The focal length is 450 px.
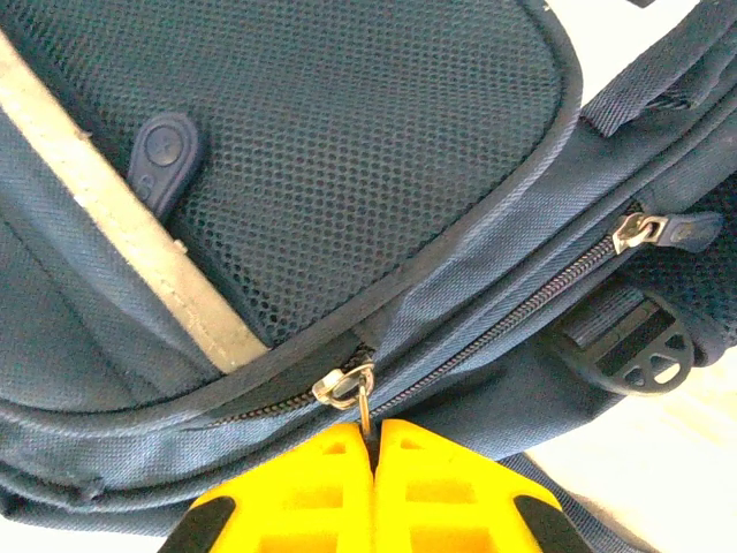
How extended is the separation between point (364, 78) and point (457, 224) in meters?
0.04

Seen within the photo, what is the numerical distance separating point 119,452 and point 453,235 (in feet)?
0.29

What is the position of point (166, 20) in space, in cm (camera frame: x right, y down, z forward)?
(-5.1, -6.3, 11.0)

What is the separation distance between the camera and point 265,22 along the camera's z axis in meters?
0.11

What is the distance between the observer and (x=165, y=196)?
0.10 m

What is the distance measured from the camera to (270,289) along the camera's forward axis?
0.312ft

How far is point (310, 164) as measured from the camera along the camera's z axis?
9.9 centimetres

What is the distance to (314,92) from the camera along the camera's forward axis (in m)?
0.10

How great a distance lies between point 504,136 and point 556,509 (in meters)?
0.07

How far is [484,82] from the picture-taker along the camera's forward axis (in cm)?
10.1

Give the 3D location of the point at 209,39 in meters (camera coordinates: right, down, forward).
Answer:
(-0.039, -0.057, 0.108)

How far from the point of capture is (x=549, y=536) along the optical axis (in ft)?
0.18

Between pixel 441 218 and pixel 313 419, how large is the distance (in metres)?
0.06

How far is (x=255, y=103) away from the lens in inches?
4.05

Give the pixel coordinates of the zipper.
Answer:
[524, 309]
